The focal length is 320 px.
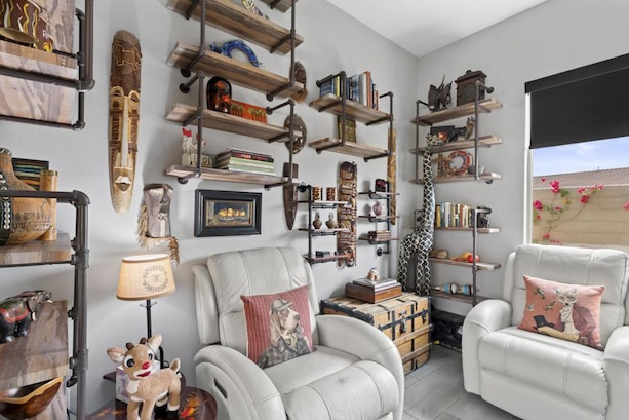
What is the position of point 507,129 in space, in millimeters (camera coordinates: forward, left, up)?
(2870, -1751, 725)

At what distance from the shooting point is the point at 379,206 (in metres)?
2.94

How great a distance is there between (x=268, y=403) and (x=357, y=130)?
2.34m

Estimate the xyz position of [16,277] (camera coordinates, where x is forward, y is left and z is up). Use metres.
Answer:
(1.44, 1.35, -0.31)

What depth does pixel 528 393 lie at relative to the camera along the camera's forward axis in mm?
1874

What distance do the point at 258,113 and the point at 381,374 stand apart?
5.81ft

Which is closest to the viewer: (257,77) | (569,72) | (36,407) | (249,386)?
(36,407)

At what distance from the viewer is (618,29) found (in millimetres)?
2336

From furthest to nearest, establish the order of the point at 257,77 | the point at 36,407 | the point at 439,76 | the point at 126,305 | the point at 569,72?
the point at 439,76, the point at 569,72, the point at 257,77, the point at 126,305, the point at 36,407

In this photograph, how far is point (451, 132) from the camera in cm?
312

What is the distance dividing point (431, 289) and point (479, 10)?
2584mm

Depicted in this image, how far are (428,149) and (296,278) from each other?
6.45ft

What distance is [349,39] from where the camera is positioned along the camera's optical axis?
2883mm

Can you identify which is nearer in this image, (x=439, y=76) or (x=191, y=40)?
(x=191, y=40)

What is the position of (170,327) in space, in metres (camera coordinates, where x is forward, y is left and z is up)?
(1.87, 0.85, -0.69)

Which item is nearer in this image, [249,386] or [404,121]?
[249,386]

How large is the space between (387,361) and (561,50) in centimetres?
282

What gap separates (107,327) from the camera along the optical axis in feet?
5.47

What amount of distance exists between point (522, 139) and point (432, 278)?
1591mm

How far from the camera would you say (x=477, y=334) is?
7.00 feet

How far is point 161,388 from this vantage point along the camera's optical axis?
1.22 m

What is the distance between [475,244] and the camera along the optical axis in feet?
9.27

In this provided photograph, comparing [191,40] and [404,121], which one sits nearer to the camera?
[191,40]
